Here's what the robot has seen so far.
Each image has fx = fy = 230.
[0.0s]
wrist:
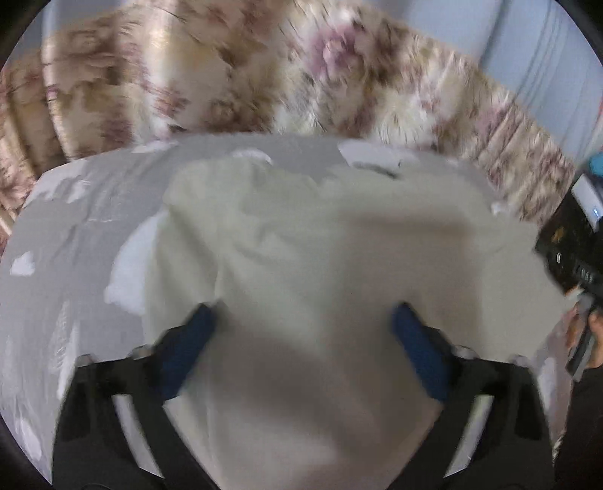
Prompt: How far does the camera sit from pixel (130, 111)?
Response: Approximately 300 millimeters.

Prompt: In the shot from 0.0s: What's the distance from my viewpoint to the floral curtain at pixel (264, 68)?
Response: The depth is 339 millimeters.

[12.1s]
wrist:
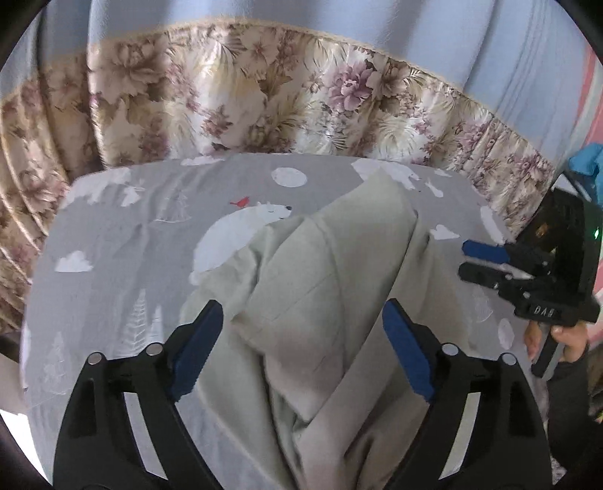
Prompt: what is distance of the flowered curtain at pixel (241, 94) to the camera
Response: That's 332 millimeters.

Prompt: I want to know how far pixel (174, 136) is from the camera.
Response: Pixel (174, 136) sits about 408 millimeters away.

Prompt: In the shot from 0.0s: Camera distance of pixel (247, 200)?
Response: Roughly 240 millimeters.

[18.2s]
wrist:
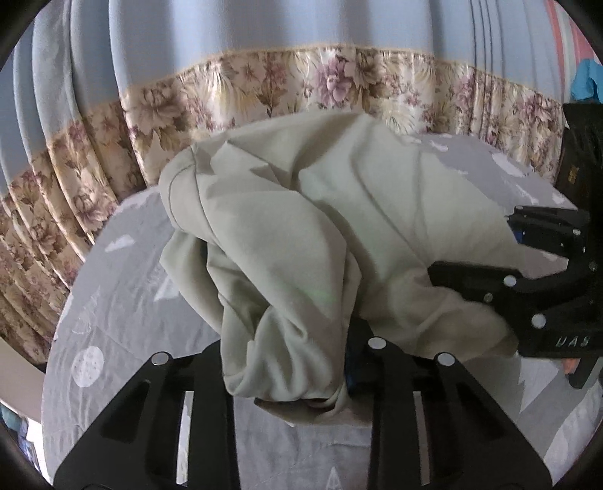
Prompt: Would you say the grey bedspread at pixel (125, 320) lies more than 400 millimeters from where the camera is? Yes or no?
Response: No.

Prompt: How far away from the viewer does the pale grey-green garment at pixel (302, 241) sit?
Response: 83 millimeters.

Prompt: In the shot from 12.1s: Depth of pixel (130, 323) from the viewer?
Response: Roughly 186 millimeters.

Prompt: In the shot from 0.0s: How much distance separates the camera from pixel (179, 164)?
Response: Roughly 268 millimeters from the viewpoint.

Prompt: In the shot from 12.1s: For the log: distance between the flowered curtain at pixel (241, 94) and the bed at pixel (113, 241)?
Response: Around 307 millimeters.

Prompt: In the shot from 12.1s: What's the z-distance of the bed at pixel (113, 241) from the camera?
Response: Roughly 238 millimeters.

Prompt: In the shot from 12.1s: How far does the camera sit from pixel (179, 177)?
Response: I'd say 336 millimeters.

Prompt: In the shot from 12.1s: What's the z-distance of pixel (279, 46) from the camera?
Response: Somewhere near 311 millimeters.

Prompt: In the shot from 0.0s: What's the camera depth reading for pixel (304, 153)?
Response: That's 322 millimeters.

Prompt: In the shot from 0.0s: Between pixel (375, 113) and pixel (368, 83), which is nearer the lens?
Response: Pixel (368, 83) sits closer.

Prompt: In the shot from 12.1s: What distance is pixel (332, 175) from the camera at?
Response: Roughly 413 millimeters from the viewpoint.

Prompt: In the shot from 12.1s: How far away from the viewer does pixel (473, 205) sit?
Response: Around 487 millimeters.

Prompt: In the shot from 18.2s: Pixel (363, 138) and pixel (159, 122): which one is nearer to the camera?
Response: Pixel (363, 138) is nearer the lens.

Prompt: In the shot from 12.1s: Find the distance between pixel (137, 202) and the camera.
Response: 287 millimeters, roughly.

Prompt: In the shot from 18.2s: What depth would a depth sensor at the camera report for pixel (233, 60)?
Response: About 359 millimeters.

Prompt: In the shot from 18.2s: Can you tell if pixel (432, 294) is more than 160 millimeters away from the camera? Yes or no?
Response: No.

